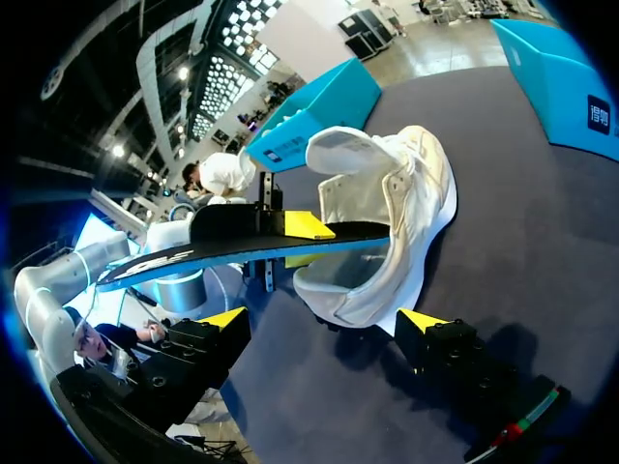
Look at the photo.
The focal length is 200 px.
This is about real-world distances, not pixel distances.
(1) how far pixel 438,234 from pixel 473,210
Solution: 2.2 inches
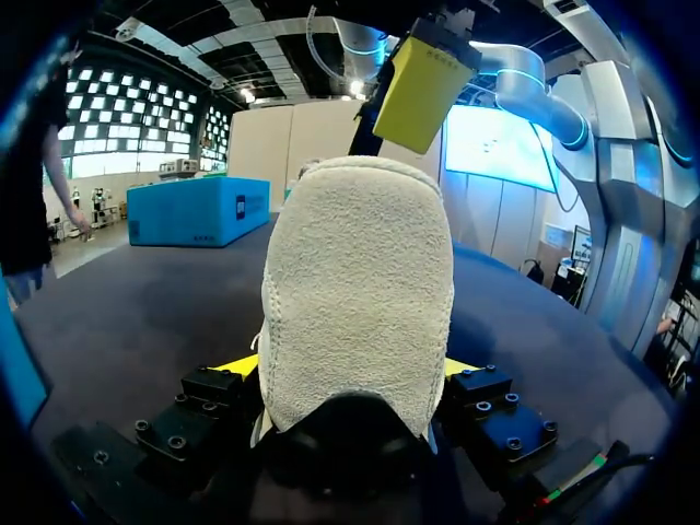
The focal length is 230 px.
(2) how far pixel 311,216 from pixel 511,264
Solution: 115.9 inches
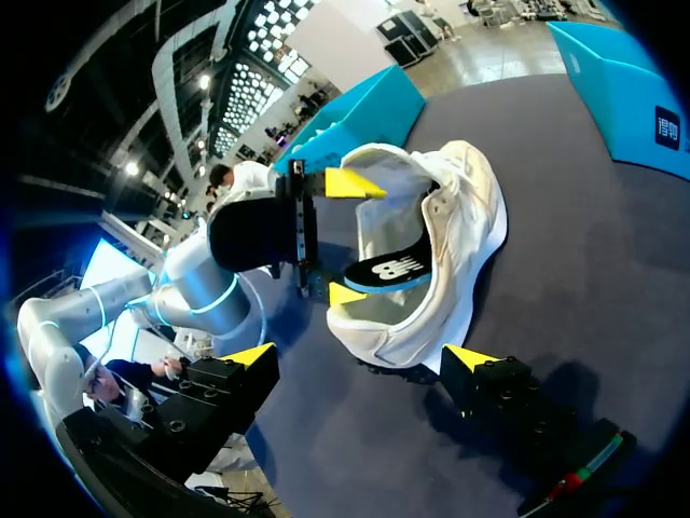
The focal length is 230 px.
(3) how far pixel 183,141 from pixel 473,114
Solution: 319.6 inches
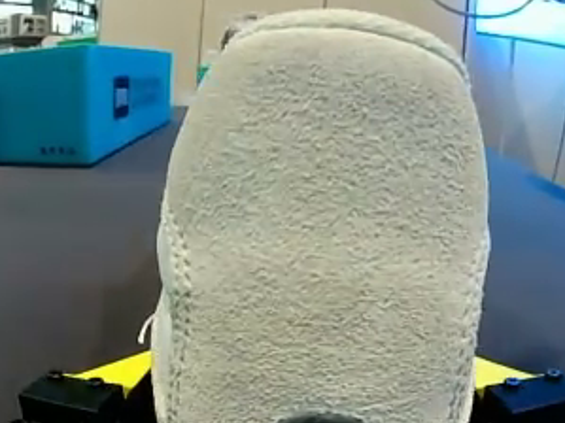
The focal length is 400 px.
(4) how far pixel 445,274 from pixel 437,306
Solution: 0.2 inches
